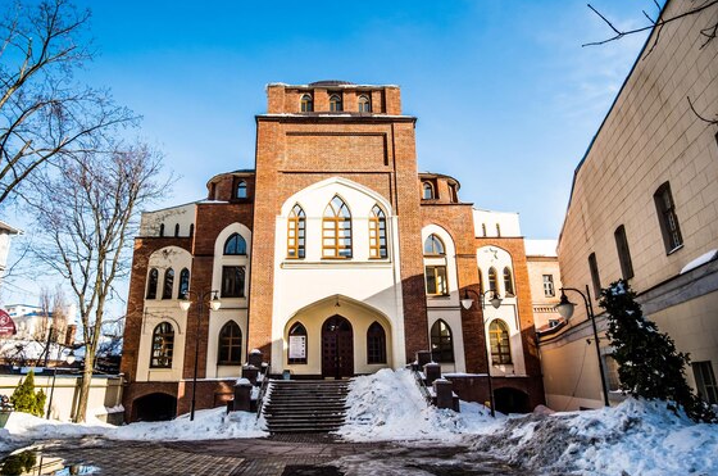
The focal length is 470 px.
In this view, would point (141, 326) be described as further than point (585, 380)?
Yes

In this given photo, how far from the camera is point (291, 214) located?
22211 millimetres

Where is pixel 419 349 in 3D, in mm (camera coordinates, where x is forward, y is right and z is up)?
(20331, 2633, -4836)

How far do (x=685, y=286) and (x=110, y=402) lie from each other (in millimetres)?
23147

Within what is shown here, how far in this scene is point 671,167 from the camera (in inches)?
404

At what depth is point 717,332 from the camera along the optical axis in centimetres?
865

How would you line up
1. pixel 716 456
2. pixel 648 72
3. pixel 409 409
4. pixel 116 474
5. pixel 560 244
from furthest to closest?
pixel 560 244
pixel 409 409
pixel 648 72
pixel 116 474
pixel 716 456

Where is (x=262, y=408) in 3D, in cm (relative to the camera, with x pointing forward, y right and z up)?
(1588, -331, -581)

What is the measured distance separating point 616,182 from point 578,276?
5780 mm

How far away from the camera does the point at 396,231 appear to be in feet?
72.5

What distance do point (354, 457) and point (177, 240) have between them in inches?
785

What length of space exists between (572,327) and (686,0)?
42.3 feet

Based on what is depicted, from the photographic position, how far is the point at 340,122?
931 inches

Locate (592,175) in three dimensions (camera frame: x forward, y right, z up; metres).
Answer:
(15.74, 7.83, 2.11)

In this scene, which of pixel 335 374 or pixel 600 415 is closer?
pixel 600 415

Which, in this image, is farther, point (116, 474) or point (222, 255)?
point (222, 255)

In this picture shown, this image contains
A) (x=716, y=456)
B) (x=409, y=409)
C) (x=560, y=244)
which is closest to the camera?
(x=716, y=456)

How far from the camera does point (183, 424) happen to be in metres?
15.0

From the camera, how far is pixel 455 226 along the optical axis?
84.3ft

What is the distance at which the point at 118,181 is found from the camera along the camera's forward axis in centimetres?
1939

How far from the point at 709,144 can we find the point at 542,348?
17391 mm

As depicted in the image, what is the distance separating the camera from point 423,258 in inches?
919

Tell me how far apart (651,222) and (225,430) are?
42.9 ft
